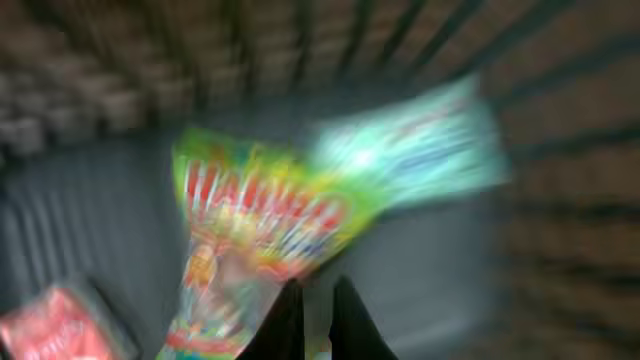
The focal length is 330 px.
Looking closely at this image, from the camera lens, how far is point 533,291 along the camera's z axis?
21.4 centimetres

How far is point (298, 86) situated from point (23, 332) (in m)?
0.245

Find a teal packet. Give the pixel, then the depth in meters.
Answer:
[420,150], 0.235 meters

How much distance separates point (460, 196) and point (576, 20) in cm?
13.5

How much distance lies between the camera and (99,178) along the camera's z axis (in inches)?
9.45

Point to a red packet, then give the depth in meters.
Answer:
[50,325], 0.208 meters

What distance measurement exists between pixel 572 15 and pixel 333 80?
0.147m

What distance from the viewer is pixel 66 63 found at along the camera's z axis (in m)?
0.163

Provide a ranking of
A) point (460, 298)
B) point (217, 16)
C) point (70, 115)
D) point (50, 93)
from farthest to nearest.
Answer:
point (460, 298), point (70, 115), point (50, 93), point (217, 16)

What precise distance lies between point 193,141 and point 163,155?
0.025 metres

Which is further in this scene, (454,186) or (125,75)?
(454,186)

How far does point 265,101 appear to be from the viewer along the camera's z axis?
0.245 metres

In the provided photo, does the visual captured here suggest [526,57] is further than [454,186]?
No

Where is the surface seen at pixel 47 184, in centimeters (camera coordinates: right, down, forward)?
(-20.3, 0.3, 23.9)

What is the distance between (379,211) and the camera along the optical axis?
0.242 m

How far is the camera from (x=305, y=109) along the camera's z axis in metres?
0.249

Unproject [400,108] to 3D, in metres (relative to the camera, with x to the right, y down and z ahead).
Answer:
(0.060, -0.055, 0.246)

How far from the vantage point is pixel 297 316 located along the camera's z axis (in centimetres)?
7.4

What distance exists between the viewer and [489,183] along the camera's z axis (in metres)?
0.234
